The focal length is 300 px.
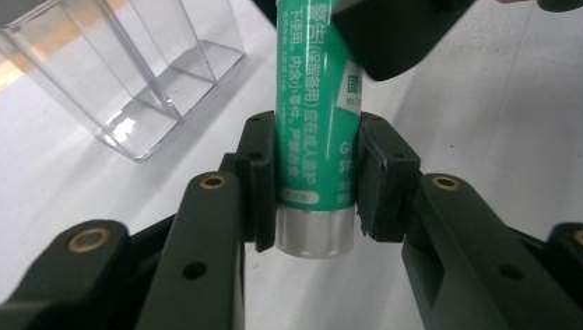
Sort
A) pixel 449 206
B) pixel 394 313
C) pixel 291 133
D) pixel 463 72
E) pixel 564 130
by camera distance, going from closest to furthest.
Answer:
pixel 449 206, pixel 291 133, pixel 394 313, pixel 564 130, pixel 463 72

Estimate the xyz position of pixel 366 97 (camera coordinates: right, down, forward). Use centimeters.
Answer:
(5.2, -4.7, 21.0)

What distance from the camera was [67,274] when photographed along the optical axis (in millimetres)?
51

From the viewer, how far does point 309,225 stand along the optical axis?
0.099 metres

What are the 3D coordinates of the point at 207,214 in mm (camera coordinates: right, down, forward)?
(-19, 11, 67)

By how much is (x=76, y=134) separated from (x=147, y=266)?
0.218 meters

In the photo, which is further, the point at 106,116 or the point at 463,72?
the point at 463,72

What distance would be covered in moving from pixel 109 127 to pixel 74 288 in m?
0.156

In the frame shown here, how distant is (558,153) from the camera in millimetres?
166

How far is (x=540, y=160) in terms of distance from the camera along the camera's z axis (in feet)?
0.542

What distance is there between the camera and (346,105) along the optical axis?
9.5 centimetres

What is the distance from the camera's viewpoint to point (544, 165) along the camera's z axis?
0.534ft

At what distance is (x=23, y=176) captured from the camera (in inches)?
8.52

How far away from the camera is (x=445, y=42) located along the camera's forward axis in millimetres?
230

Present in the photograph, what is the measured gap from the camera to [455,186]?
79mm

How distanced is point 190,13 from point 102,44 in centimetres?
6.0

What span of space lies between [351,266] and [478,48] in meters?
0.188

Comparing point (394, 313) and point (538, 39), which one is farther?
point (538, 39)

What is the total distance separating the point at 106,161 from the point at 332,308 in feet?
0.587

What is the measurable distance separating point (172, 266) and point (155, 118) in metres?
0.175

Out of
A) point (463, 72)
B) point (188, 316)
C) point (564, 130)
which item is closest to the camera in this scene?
point (188, 316)

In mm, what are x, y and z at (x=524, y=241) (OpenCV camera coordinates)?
(54, 18, 70)

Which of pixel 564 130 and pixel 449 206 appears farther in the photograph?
pixel 564 130
